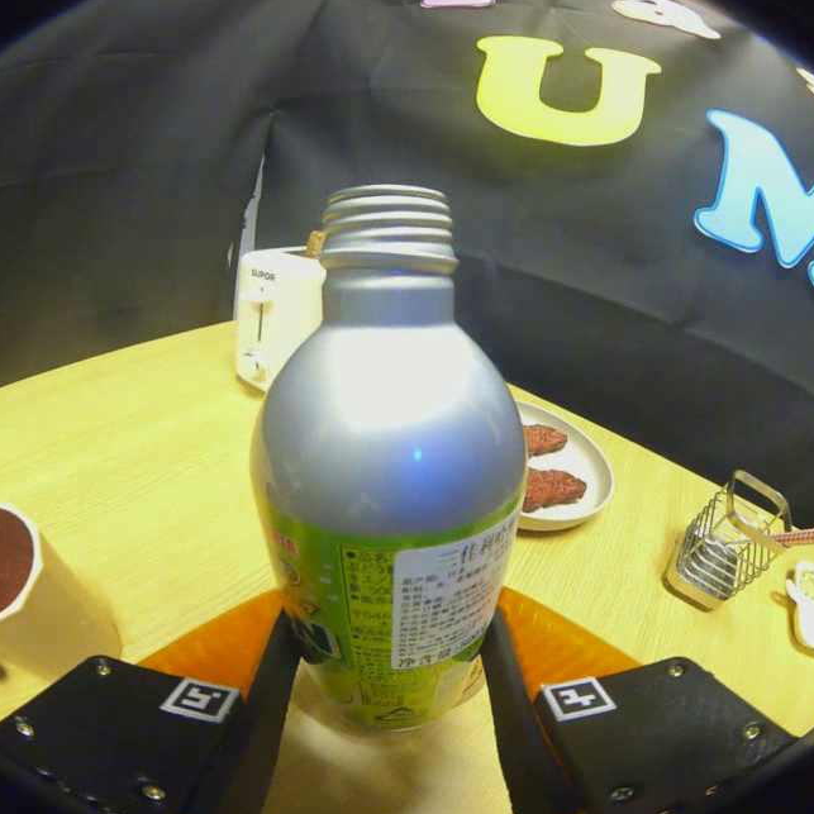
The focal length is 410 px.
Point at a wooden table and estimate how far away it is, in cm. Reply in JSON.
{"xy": [141, 462], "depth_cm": 34.6}
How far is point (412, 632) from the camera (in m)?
0.09
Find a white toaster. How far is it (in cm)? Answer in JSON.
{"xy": [272, 309], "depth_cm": 40.2}
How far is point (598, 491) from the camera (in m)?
0.34
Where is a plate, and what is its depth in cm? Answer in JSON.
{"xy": [590, 469], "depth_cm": 37.6}
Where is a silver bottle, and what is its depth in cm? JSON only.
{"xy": [388, 437], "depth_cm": 7.2}
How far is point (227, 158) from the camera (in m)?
0.76
